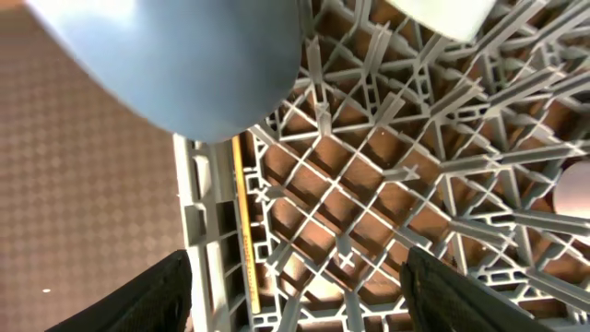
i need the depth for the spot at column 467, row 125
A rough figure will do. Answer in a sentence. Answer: It's roughly 28 centimeters from the lens.
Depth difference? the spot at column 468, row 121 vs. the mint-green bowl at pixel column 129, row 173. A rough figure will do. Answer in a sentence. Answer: I can't find the mint-green bowl in this picture.
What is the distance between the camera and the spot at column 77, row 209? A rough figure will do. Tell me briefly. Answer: Estimated at 33 centimeters.
